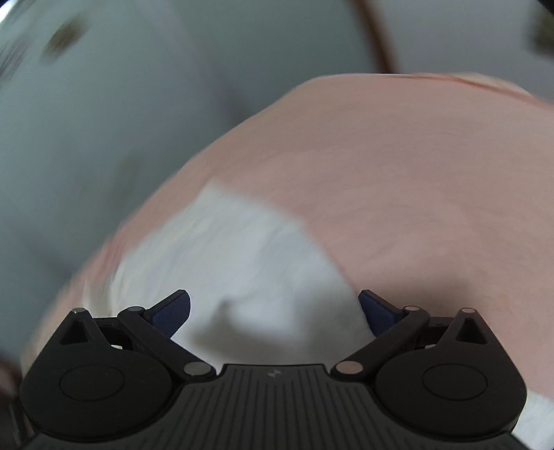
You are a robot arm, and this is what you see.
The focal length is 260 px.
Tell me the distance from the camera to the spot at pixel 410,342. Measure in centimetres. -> 7.1 cm.
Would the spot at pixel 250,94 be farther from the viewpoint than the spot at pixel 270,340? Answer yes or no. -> Yes.
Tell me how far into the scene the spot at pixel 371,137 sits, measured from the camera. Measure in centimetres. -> 25.9 cm from the camera.
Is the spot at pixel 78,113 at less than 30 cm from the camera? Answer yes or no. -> No.
